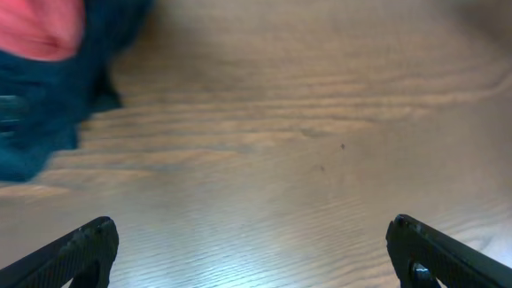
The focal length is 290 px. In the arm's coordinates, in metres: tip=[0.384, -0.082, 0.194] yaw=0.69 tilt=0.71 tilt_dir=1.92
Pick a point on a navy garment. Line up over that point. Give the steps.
Navy garment: pixel (32, 97)
Spot straight below the gripper: (194, 202)
Error right in the image ≈ -0.116 m
Error up in the image ≈ 0.070 m
Image right, in the arm's axes = (cos(yaw), sin(yaw)) = (cos(0.69), sin(0.69)) = (0.771, 0.637)
Image up, in the arm's axes = (-sin(yaw), cos(yaw)) = (-0.637, 0.771)
Move = error right × image right + error up × image up = -0.116 × (0.771, 0.637) + 0.070 × (-0.637, 0.771) = (-0.134, -0.020) m
New position = tip + move = (0.384, -0.082) + (-0.134, -0.020) = (0.250, -0.102) m
Length of the move = √((-0.134)² + (-0.020)²) = 0.135 m
Lined up to begin with (within 0.02 m)? 0.135 ≥ 0.02, so no
